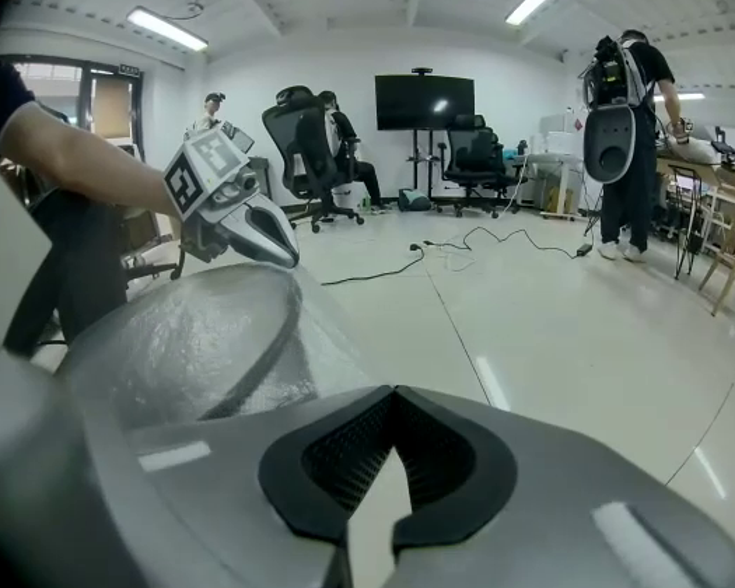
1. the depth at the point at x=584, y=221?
About 178.3 centimetres.
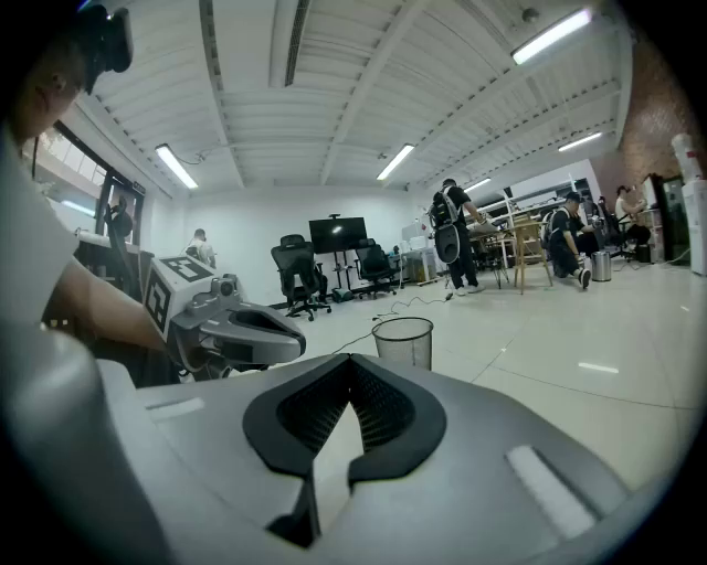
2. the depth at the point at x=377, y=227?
About 408.0 centimetres.
